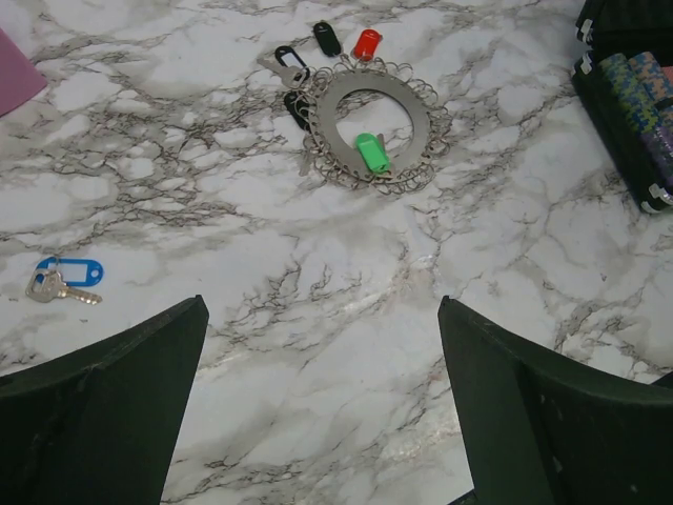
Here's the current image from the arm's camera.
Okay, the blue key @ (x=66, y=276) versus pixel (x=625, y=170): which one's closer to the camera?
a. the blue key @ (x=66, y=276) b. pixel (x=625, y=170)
a. the blue key @ (x=66, y=276)

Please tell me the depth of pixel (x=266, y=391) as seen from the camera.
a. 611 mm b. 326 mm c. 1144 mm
b. 326 mm

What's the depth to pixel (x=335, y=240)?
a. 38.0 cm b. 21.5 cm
a. 38.0 cm

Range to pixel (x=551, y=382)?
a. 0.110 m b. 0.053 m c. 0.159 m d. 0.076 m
d. 0.076 m

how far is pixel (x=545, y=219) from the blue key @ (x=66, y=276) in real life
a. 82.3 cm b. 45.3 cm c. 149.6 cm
b. 45.3 cm

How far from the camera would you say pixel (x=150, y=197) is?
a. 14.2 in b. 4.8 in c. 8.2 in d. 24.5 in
a. 14.2 in

